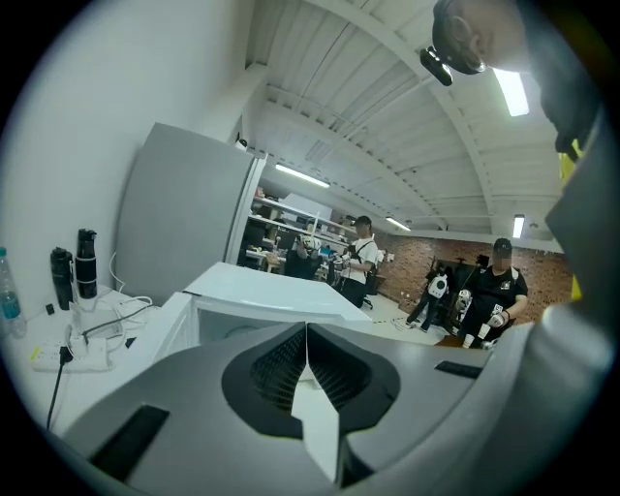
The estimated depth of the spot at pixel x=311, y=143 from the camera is 7.6 feet.
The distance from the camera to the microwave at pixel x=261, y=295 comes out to 1.1 feet.
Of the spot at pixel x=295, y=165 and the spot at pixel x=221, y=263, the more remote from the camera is the spot at pixel x=295, y=165.
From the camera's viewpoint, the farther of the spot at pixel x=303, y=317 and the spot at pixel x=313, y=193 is the spot at pixel x=313, y=193.
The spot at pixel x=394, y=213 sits 14.1 feet from the camera.
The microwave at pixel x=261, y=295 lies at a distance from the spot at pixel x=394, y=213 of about 16.6 feet.
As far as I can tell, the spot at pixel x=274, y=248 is 8.8 feet from the camera.
